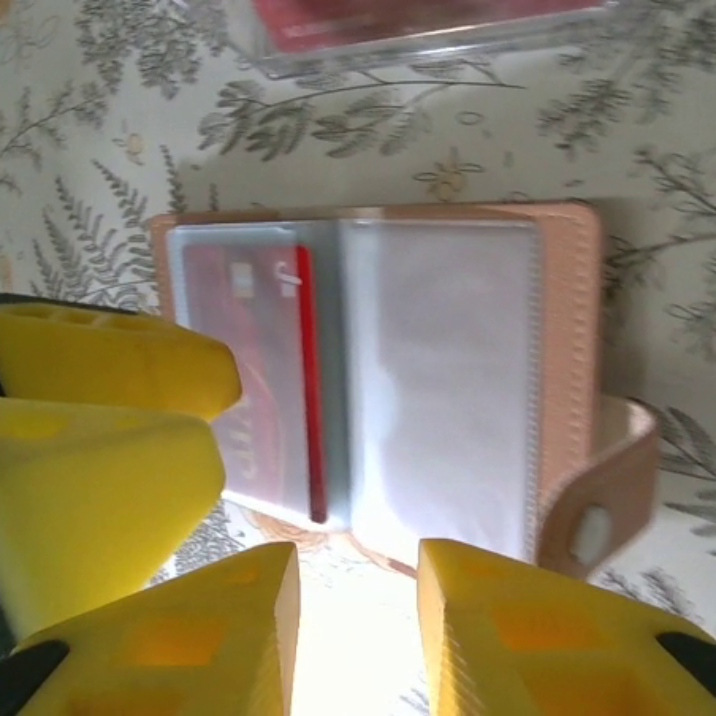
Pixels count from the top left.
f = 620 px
1. Tell me the distance from the viewpoint to the red credit card at 249,295. Give it in centimetres. Leave out the unit.
18.9
2. Should the TCP slide left or right to align with the red credit card at 249,295?
left
3. For alignment with the red credit card at 249,295, how much vertical motion in the tool frame does the gripper need (centimetres)? Leave out the unit. Count up as positive.
+0.3
